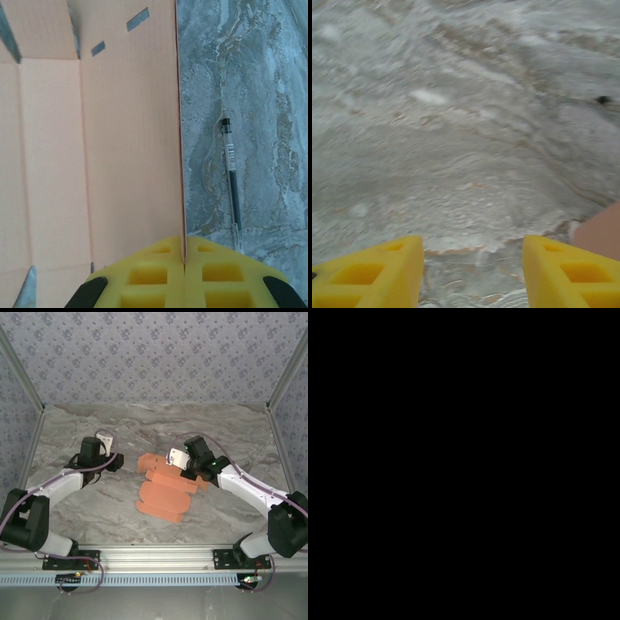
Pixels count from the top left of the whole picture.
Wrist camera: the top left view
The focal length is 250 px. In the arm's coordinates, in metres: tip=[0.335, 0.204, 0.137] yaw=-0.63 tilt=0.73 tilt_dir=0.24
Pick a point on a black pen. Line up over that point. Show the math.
Black pen: pixel (231, 173)
Going straight down, the gripper lands at: (150, 232)
Gap right in the picture ≈ 0.121 m
Gap up in the picture ≈ 0.030 m
Picture right, in the arm's axes = (cos(yaw), sin(yaw)) = (cos(-0.63), sin(-0.63)) = (0.808, -0.589)
Picture up, in the arm's axes = (-sin(yaw), cos(yaw)) = (0.589, 0.808)
Move = gap right × picture right + gap up × picture up = 0.121 × (0.808, -0.589) + 0.030 × (0.589, 0.808) = (0.115, -0.047) m
New position = tip + move = (0.335, 0.204) + (0.115, -0.047) = (0.450, 0.157) m
Length of the move = √(0.115² + (-0.047)²) = 0.124 m
Lined up to begin with (within 0.02 m)? 0.124 ≥ 0.02, so no
